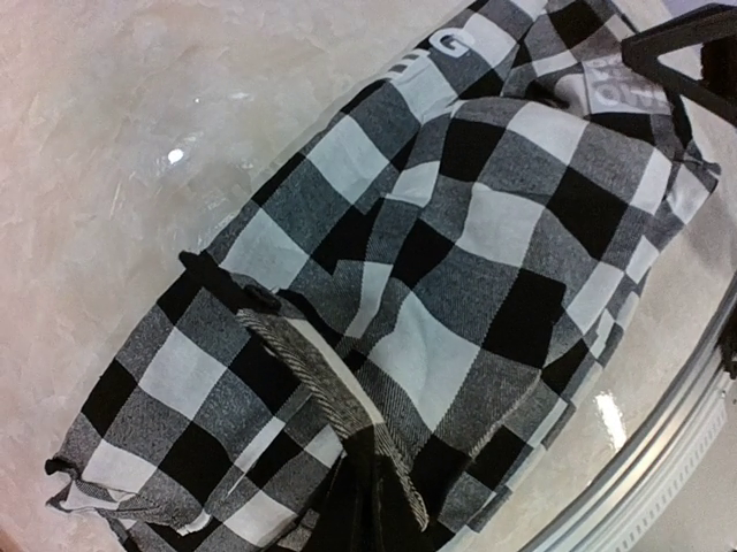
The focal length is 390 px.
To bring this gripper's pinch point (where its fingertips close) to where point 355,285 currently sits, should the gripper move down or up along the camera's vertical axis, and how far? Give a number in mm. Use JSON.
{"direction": "up", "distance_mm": 44}

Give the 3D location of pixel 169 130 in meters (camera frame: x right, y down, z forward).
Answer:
(-0.121, -0.086, 0.211)

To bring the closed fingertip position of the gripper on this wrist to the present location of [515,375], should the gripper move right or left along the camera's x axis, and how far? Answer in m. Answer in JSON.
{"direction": "right", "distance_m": 0.065}

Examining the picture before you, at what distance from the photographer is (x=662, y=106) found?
168 mm

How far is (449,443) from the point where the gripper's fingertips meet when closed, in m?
0.076

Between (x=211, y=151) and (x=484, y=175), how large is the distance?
157 mm

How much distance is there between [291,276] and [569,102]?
206 millimetres

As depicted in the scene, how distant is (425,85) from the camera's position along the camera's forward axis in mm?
226

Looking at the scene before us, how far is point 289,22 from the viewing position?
0.750ft

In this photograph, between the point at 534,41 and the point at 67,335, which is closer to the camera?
the point at 67,335

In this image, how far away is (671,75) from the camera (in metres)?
0.144

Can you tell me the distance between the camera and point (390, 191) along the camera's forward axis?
21.6 centimetres

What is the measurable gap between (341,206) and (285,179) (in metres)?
0.035

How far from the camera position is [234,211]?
8.59 inches

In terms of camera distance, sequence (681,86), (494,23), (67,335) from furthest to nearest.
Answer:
(494,23) → (67,335) → (681,86)

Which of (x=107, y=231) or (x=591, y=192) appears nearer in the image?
(x=591, y=192)

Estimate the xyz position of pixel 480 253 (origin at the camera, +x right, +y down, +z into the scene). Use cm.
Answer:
(5.4, -0.8, 17.9)

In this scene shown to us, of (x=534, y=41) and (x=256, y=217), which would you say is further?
(x=534, y=41)

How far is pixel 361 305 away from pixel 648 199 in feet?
0.529

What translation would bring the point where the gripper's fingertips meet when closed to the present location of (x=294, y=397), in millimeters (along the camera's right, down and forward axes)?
(-39, 16, 108)

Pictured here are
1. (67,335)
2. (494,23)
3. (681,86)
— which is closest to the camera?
(681,86)

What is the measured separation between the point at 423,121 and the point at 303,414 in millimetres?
189

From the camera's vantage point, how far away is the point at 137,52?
206mm

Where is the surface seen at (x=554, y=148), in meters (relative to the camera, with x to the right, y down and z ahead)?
(0.098, -0.063, 0.180)

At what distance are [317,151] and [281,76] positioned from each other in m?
0.068

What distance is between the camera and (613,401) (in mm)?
271

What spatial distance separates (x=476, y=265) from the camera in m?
0.178
